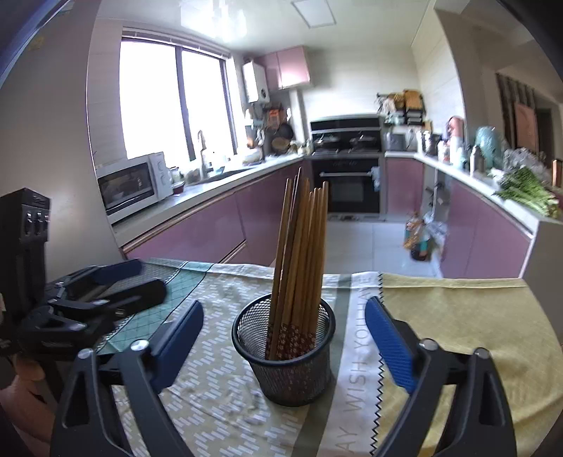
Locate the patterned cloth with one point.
(x=218, y=404)

